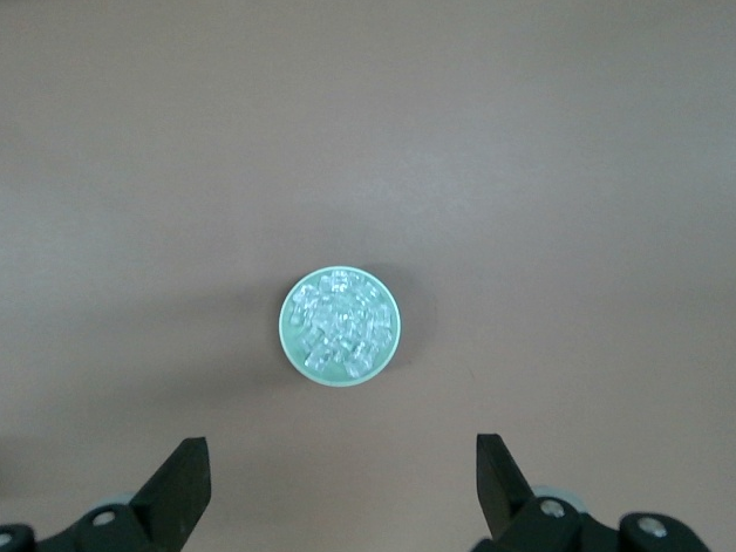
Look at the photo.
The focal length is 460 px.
**Question:** Need depth of the ice near (341, 325) from the camera. In cm, please.
**Answer:** That's 52.9cm.

**Question:** What's the camera depth reading for the spot at pixel (347, 56) (cm)?
**Answer:** 52.9cm from the camera.

**Question:** What distance separates the spot at pixel (203, 129) from the ice near (341, 325) (cm)?
**Answer:** My estimate is 28.1cm.

**Question:** Next, the distance between the spot at pixel (629, 142) and the spot at pixel (682, 224). In cm, please.
**Answer:** Approximately 12.2cm.

